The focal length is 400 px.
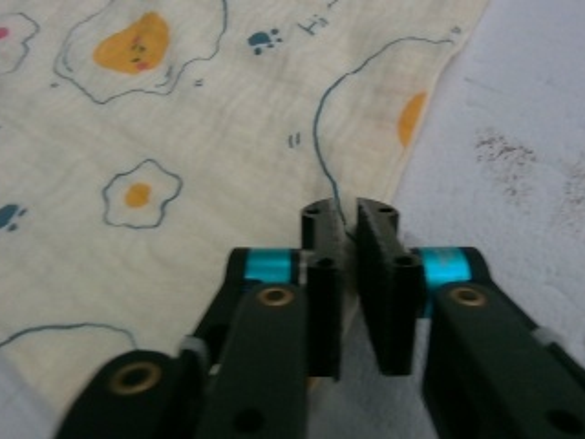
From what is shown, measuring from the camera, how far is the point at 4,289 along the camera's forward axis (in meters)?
0.127

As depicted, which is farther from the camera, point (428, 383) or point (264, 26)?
point (264, 26)

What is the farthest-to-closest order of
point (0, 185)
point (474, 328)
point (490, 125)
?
point (0, 185), point (490, 125), point (474, 328)

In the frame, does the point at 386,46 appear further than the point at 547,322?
Yes

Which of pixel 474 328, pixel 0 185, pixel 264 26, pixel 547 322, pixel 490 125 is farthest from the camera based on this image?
pixel 264 26

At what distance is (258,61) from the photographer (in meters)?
0.160

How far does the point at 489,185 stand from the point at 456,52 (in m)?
0.059

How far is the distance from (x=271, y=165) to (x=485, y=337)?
0.090m

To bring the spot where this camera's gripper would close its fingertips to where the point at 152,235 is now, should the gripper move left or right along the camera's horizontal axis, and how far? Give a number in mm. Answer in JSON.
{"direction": "left", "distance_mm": 57}

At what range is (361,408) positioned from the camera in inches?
3.66

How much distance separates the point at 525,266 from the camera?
103mm

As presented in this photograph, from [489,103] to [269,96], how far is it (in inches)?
3.03

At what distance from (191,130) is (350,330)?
96mm

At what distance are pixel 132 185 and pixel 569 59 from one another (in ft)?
0.517

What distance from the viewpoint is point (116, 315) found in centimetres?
11.6

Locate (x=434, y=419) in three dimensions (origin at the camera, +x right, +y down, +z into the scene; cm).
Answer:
(2.5, 3.5, 6.9)

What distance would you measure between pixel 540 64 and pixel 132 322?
157mm

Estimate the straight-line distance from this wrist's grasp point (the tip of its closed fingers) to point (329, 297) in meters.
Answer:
0.039

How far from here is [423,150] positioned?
12.5cm

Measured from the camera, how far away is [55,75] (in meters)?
0.178

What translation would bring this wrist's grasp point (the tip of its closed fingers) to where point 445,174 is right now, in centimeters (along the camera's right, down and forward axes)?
(3.4, -2.0, 0.8)

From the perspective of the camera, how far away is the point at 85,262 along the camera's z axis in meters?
0.127

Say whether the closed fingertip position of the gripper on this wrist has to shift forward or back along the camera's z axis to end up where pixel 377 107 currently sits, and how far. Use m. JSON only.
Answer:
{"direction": "forward", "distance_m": 0.026}

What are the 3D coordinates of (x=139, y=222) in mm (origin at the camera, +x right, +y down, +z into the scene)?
(-49, 1, 131)

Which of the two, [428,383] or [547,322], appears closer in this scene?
[428,383]

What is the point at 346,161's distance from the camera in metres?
0.129

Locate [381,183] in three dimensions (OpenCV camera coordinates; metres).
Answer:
(0.028, -0.011, 0.122)
